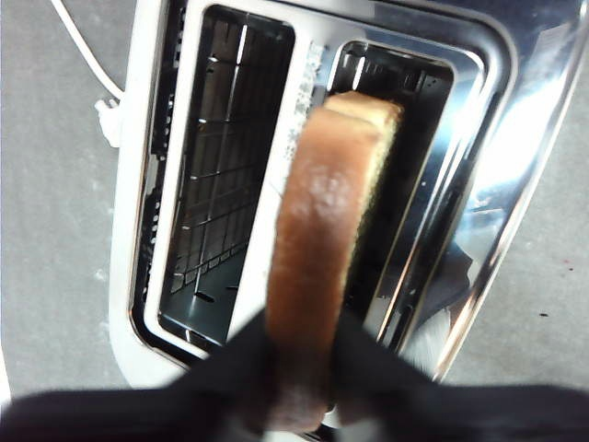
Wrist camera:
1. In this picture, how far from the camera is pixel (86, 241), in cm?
It's about 46.9 centimeters away.
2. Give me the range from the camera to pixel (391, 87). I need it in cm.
Roughly 14.2 centimeters.
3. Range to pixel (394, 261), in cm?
Its depth is about 14.4 centimeters.
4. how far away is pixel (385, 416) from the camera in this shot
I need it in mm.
Maybe 64 millimeters.
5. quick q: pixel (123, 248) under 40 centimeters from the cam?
yes
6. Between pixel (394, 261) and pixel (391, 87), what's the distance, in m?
They're about 0.059 meters apart.
